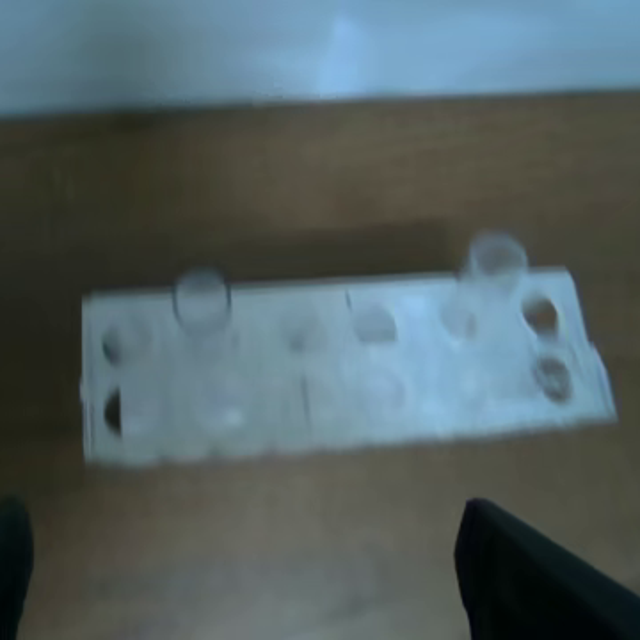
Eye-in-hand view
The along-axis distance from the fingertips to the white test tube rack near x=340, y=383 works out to 10.0 centimeters.
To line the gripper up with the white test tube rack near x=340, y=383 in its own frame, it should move 2.8 centimeters right and 3.3 centimeters down.
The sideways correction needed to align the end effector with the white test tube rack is 2.8 centimeters right.
